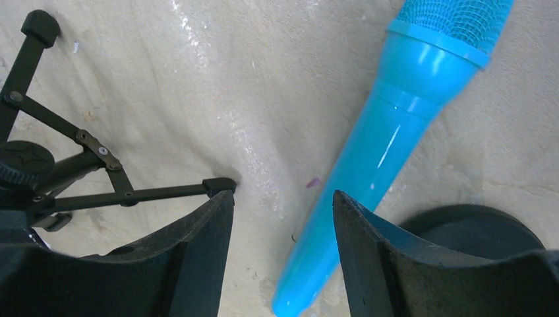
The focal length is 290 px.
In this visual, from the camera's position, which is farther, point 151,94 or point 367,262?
point 151,94

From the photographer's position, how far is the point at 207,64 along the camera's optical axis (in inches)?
7.17

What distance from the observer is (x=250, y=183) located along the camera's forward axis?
0.21m

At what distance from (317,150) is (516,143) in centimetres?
11.9

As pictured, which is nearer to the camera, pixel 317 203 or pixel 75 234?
pixel 317 203

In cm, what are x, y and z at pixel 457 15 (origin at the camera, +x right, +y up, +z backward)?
(6.9, 5.9, -11.4)

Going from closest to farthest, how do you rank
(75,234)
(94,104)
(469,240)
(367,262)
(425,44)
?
(367,262) → (425,44) → (469,240) → (94,104) → (75,234)

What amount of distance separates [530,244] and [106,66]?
0.30 meters

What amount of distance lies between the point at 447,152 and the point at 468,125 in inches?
0.77

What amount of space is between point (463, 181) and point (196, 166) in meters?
0.18

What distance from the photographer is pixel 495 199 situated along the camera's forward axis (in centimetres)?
18.2

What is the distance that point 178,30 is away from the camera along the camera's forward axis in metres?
0.18

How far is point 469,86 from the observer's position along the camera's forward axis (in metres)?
0.16

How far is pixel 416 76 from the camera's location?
0.13m

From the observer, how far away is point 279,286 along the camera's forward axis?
0.21 metres

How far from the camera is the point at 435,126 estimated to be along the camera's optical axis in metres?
0.17

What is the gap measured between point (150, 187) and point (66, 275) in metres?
0.20

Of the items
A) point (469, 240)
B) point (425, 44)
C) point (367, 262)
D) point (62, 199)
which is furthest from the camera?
point (469, 240)

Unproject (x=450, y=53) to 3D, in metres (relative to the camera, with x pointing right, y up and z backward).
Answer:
(0.069, 0.046, -0.118)

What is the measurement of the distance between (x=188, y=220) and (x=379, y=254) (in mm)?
65

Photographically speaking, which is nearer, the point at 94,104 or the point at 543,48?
the point at 543,48

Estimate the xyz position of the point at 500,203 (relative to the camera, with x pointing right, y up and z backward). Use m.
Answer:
(0.138, -0.026, -0.182)

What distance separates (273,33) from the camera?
0.557ft
